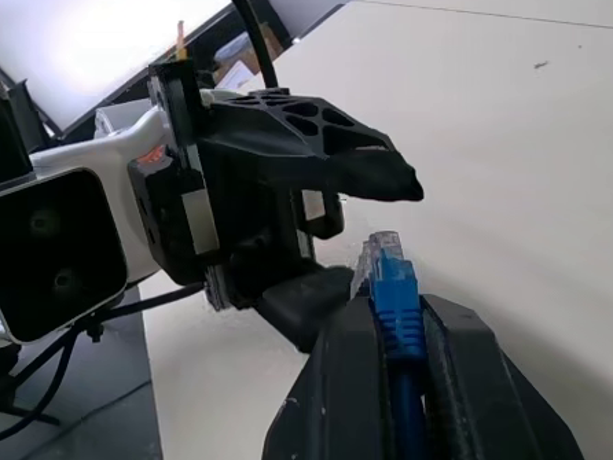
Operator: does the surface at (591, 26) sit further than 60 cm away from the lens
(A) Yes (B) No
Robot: (B) No
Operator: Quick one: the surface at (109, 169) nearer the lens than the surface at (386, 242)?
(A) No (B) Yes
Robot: (A) No
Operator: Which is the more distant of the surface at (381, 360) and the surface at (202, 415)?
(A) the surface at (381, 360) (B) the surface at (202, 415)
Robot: (B) the surface at (202, 415)
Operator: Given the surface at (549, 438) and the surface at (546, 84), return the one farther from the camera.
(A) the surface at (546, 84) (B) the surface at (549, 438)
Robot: (A) the surface at (546, 84)
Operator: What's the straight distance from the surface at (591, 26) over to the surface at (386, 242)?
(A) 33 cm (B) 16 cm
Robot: (A) 33 cm
